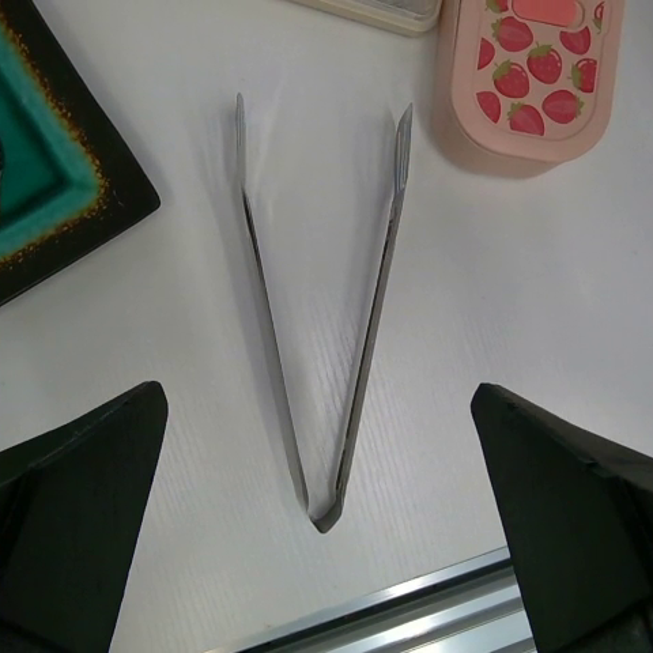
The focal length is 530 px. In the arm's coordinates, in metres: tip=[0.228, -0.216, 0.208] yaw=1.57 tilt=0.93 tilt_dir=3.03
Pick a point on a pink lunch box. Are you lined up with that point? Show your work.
Pink lunch box: pixel (525, 67)
Going straight down, the gripper lands at: (280, 378)
Offset right in the picture ≈ 0.145 m
Offset up in the picture ≈ 0.192 m
Picture right, in the arm's axes = (cos(yaw), sin(yaw)) = (cos(1.57), sin(1.57)) = (0.001, 1.000)
Picture up, in the arm's axes = (-sin(yaw), cos(yaw)) = (-1.000, 0.001)
Move = offset right * picture right + offset up * picture up = 0.145 * (0.001, 1.000) + 0.192 * (-1.000, 0.001) = (-0.192, 0.145) m
Target = tip + move = (0.228, -0.216) + (-0.192, 0.145) = (0.036, -0.071) m
Length of the move = sqrt((-0.192)^2 + 0.145^2) = 0.241 m
Lined up (within 0.02 m)? 0.241 >= 0.02, so no
